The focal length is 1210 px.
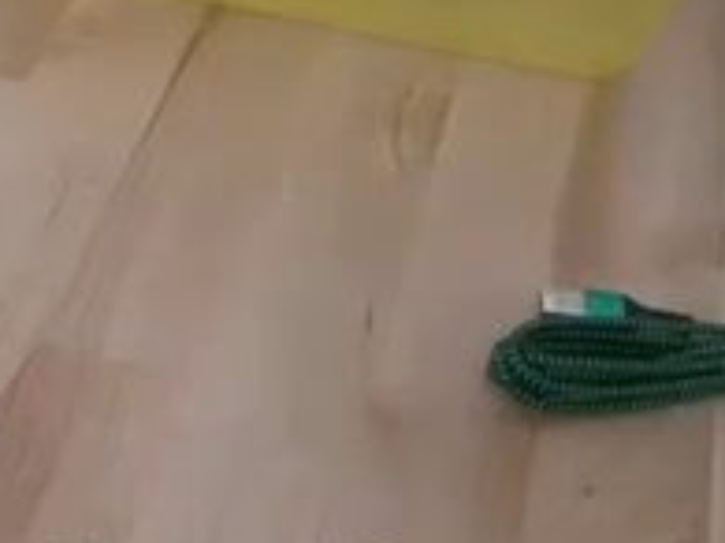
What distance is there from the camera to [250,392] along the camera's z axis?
13.16 inches

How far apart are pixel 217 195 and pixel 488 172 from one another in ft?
0.296

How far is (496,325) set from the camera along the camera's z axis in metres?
0.367

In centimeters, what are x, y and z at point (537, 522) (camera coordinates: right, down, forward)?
(4.4, 6.6, 32.2)

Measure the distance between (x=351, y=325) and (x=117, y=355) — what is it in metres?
0.069

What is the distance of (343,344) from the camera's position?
352 millimetres

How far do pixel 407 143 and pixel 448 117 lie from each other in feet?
0.072

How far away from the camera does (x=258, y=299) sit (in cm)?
35.8

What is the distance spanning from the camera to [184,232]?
37.2 cm

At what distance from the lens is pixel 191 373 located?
1.098 feet

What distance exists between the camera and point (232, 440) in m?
0.322

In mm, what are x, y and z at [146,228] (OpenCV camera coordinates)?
(-67, -13, 371)

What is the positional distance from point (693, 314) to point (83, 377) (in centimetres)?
18.3

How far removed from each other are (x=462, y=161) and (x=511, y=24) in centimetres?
5.8

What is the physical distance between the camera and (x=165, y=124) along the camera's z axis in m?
0.405

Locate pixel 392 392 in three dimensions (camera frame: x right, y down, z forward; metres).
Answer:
(0.007, 0.034, 0.343)

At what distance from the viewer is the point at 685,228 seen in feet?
1.349
